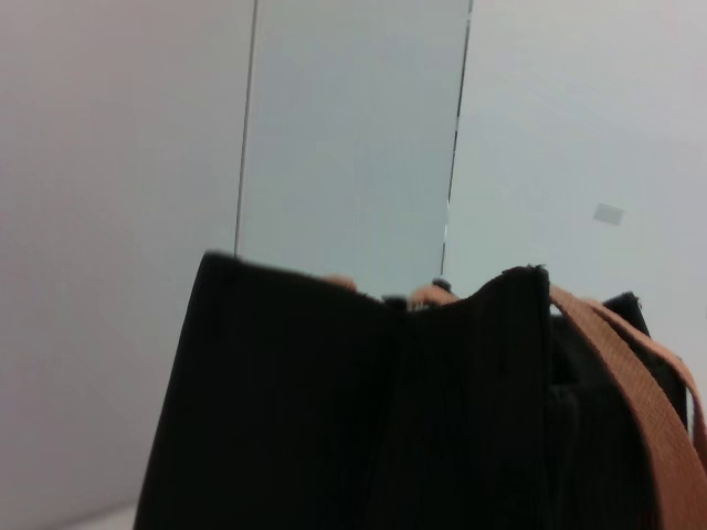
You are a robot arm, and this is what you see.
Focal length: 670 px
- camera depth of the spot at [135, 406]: 507 millimetres
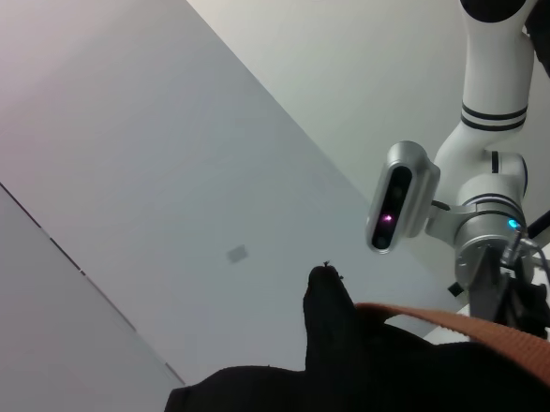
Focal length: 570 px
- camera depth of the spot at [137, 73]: 875 millimetres
